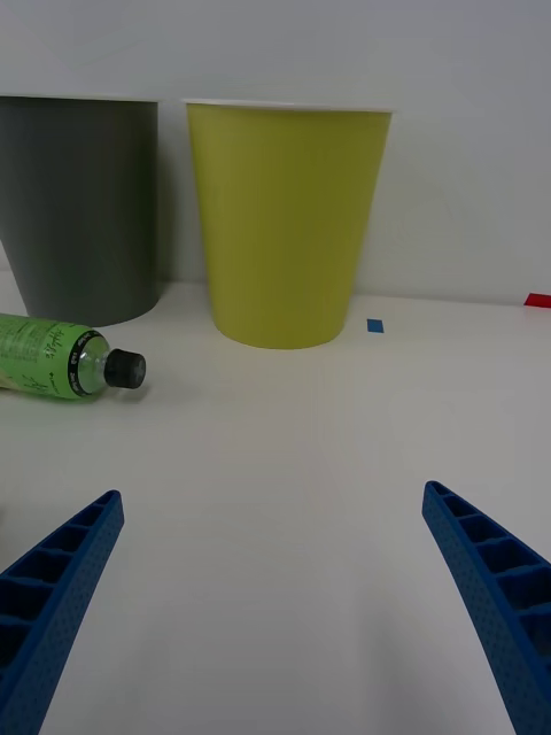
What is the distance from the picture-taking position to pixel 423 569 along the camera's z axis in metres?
0.259

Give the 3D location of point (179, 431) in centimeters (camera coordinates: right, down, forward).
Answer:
(-7.5, 5.0, 35.8)

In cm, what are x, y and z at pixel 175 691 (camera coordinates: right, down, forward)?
(-4.4, 14.5, 20.0)

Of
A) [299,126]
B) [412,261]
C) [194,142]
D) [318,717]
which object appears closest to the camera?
[318,717]

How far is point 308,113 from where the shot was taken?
350 mm

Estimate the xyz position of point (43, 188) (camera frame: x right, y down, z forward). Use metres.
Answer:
(-0.216, -0.168, 0.418)

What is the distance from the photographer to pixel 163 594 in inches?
9.43

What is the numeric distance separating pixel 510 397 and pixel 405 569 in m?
0.233

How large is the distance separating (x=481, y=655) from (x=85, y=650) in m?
0.192

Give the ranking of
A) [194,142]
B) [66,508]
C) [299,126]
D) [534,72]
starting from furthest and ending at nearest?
[534,72] → [194,142] → [299,126] → [66,508]

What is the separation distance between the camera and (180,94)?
52.2 centimetres

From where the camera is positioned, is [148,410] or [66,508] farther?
[148,410]

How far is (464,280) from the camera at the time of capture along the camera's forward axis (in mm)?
615

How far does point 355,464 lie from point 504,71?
463 mm

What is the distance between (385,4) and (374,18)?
0.050ft

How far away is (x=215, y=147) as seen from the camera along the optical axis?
385mm

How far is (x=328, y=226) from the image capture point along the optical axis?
0.415m

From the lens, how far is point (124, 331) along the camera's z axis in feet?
1.664

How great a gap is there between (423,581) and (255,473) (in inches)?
5.01

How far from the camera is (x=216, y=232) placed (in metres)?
0.438

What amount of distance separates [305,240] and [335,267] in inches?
1.86

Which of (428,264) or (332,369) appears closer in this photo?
(332,369)
